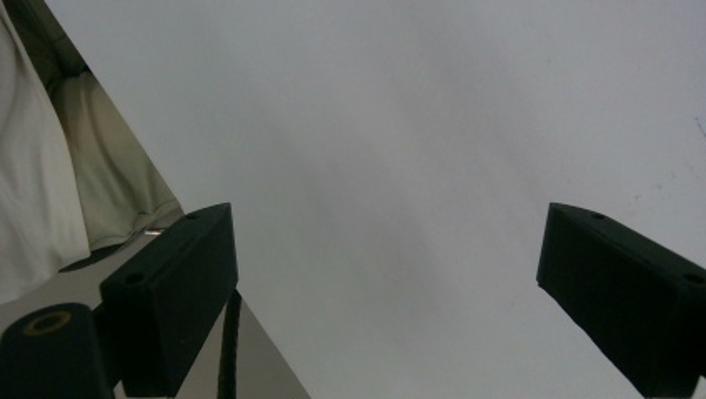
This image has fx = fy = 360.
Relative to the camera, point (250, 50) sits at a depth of 19.2 centimeters.
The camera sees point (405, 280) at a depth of 20.0 centimeters.
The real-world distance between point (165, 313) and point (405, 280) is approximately 15.1 centimeters.
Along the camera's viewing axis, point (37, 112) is 32.7 centimeters out.
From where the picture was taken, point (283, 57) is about 19.3 centimeters away.
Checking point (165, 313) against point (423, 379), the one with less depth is point (165, 313).
